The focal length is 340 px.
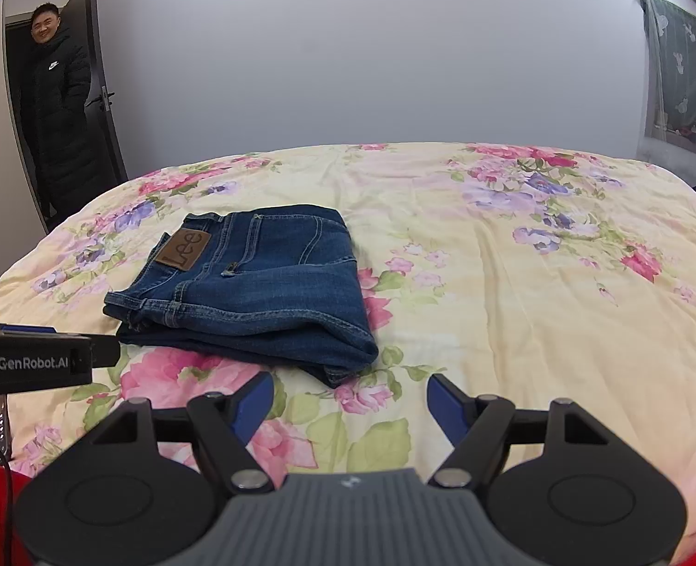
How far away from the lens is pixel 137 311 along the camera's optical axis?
30.4 centimetres

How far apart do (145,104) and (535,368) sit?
2.66 metres

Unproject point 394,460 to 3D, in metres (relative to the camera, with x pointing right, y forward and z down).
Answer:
(0.032, 0.220, 0.125)

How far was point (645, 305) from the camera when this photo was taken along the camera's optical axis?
289 mm

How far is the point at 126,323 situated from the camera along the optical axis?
0.33 meters

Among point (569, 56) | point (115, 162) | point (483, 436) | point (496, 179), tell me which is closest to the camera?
point (483, 436)

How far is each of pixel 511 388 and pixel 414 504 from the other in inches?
9.27

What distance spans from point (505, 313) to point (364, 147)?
2.190ft

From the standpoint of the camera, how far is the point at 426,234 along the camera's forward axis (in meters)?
0.47

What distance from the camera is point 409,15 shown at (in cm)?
143.5

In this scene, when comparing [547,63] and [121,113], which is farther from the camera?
[121,113]

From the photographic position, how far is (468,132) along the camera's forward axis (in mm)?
1741

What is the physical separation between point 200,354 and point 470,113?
1.89 metres

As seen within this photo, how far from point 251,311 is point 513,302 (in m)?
0.26

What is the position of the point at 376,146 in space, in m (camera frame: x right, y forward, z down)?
(0.073, 0.858, -0.358)

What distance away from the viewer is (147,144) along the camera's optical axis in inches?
82.25

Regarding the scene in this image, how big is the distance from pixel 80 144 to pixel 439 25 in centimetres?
211.5

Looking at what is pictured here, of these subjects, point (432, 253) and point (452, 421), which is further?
point (432, 253)

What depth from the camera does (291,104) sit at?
6.051 ft

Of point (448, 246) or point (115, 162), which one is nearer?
point (448, 246)

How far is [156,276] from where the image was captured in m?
0.37

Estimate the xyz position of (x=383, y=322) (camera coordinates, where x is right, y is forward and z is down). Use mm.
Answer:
(33, 326, 37)

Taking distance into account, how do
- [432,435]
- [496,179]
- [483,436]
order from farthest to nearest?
[496,179] → [432,435] → [483,436]
